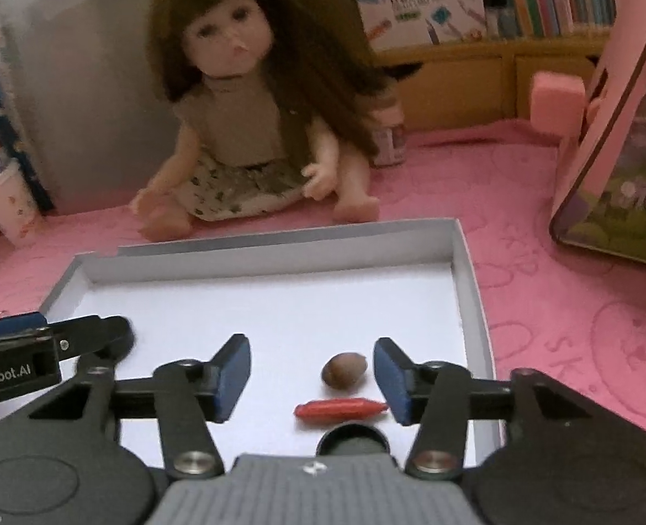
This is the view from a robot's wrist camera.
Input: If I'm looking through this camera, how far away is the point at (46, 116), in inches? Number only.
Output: 15.6
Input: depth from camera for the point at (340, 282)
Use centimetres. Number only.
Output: 26.5
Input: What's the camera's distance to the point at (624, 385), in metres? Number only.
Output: 0.167
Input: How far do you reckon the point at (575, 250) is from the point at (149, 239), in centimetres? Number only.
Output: 34.2
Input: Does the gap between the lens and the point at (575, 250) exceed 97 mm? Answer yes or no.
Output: yes
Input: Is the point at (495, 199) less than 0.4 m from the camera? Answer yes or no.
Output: yes
